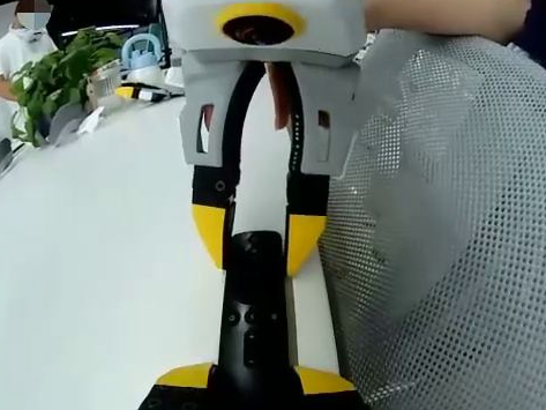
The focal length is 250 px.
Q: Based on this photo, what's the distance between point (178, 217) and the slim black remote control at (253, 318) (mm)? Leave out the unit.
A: 126
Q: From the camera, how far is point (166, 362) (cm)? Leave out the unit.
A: 10.9
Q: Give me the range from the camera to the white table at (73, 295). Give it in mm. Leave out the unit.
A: 133
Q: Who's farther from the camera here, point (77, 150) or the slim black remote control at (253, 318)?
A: point (77, 150)
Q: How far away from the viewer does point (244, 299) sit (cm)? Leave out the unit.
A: 12.6
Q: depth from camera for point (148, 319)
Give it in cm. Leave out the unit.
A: 12.9
